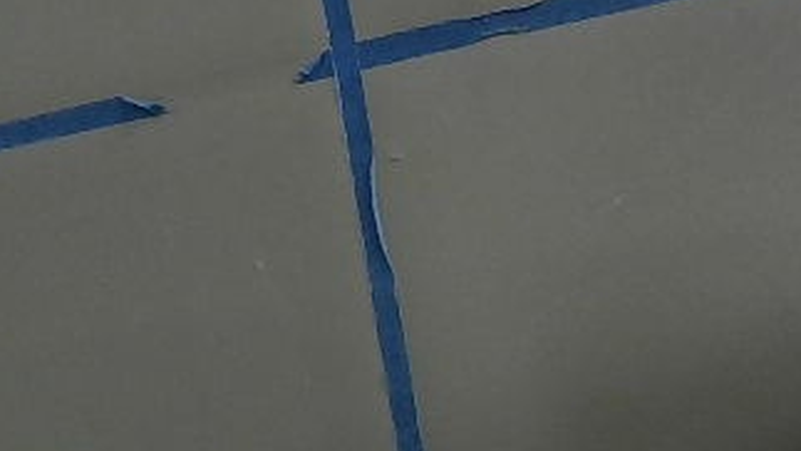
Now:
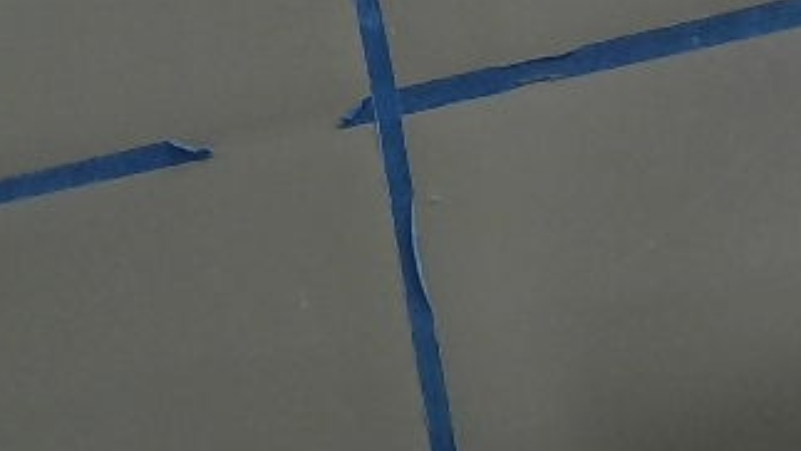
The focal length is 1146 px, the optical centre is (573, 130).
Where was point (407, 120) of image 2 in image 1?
[367, 75]
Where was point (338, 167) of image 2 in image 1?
[296, 124]
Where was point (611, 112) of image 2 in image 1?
[577, 66]
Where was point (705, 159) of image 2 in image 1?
[674, 115]
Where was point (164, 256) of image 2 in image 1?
[117, 216]
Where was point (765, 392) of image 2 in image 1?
[733, 354]
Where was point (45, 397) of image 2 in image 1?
out of view
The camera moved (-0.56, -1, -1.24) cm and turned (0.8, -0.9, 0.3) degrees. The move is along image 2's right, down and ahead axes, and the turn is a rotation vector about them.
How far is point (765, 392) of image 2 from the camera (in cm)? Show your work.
In image 1: (733, 354)
Lens distortion: small
With the camera's turn undone = (733, 354) rotated by (-0.8, 0.9, -0.3) degrees = (753, 370)
Shift in y = 370 - 392 = -22 px
Pixels from centre = 370 - 130 = 240 px
Depth = (focal length * move down - pixels from centre * move ahead) / shift = (1146 * (-1) - 240 * (-1.24)) / (-22) = (-1146 - (-297.6)) / (-22) = -848.4 / (-22) = 38.6 cm
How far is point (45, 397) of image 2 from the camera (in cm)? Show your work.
In image 1: out of view, so can't triangulate
Estimated depth ≈ 45.5 cm
